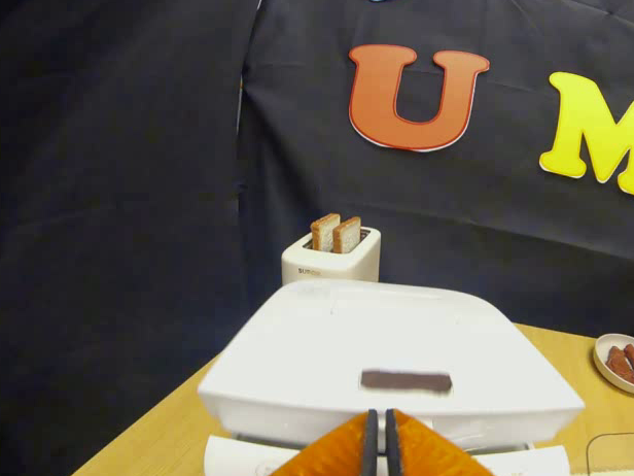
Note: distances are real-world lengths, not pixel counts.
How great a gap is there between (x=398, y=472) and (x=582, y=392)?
0.50 m

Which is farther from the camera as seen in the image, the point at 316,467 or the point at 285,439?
the point at 285,439

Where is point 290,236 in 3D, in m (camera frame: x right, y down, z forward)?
(-0.065, -0.005, 0.800)

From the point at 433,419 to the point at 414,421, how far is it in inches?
1.59

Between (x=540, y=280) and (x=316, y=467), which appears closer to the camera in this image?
(x=316, y=467)

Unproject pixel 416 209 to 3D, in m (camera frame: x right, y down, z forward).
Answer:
(0.209, -0.072, 0.678)

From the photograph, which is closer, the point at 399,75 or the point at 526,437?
the point at 526,437

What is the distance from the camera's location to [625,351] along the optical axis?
386 millimetres

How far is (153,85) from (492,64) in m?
0.72

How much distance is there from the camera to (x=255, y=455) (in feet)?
0.45

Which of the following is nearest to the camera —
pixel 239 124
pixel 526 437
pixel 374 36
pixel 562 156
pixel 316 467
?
pixel 316 467

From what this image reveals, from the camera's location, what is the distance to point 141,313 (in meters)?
0.68

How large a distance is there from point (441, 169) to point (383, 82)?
0.846 feet

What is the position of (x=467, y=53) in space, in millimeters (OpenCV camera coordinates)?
(292, -480, 563)

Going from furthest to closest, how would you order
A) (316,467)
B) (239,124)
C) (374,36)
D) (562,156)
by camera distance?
(239,124) > (374,36) > (562,156) > (316,467)

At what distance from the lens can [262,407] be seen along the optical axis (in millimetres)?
161

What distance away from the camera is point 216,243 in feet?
2.58

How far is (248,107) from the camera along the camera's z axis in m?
0.74

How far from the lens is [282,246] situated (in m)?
0.81

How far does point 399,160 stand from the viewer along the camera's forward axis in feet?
2.19

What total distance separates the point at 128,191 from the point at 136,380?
1.681ft

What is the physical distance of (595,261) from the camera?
53.5 centimetres

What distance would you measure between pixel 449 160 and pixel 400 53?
12.13 inches
